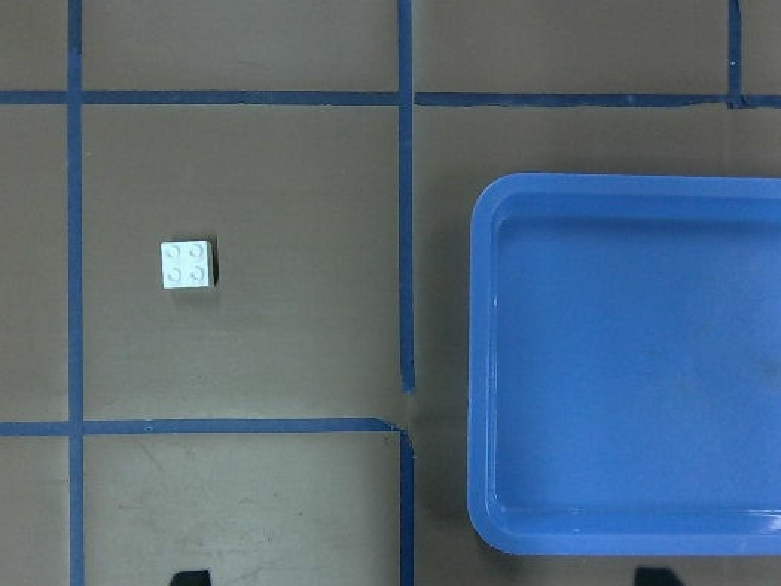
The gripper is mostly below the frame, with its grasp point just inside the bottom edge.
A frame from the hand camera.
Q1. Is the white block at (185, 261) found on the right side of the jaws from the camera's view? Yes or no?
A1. No.

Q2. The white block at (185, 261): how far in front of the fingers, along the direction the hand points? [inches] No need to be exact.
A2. 13 in.

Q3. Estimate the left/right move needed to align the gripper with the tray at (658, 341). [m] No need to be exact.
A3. Right by 0.20 m.

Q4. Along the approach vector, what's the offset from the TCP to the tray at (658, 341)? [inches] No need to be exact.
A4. 14 in.

